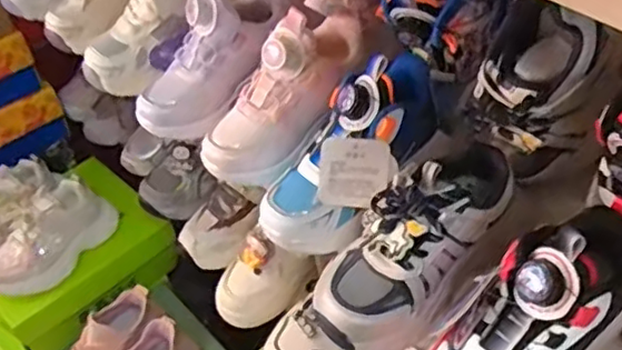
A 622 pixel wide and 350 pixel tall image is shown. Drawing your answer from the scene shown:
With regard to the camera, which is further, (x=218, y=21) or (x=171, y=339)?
(x=171, y=339)

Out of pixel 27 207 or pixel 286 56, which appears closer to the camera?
pixel 286 56

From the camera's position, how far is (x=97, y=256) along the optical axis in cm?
88.9

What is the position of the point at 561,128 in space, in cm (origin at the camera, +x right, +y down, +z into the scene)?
(18.1, -3.3, 47.5)

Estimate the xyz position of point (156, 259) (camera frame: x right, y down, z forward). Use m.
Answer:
(-0.227, 0.125, 0.953)

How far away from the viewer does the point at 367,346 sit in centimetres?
44.2

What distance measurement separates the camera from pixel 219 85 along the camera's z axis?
607 millimetres

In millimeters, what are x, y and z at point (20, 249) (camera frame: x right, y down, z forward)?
(-371, 96, 831)

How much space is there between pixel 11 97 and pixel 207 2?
0.434 meters

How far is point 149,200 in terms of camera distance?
84.9cm

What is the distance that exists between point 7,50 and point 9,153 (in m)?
0.156

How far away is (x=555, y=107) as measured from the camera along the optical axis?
43.3cm

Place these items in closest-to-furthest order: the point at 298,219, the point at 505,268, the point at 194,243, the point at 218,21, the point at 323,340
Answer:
the point at 505,268 < the point at 298,219 < the point at 218,21 < the point at 323,340 < the point at 194,243

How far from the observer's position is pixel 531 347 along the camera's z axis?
39.2 cm

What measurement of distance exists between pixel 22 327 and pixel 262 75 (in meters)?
0.521

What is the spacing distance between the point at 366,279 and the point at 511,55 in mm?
185

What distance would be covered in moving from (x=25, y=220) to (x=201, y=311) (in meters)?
0.303

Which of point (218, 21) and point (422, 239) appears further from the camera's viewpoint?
point (218, 21)

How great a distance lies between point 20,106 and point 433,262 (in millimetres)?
674

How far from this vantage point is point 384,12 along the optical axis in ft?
1.695

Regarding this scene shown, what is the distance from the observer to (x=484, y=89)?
460mm

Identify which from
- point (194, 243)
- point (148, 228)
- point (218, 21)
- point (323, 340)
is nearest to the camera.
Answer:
point (218, 21)

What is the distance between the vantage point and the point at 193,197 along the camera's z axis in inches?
33.35
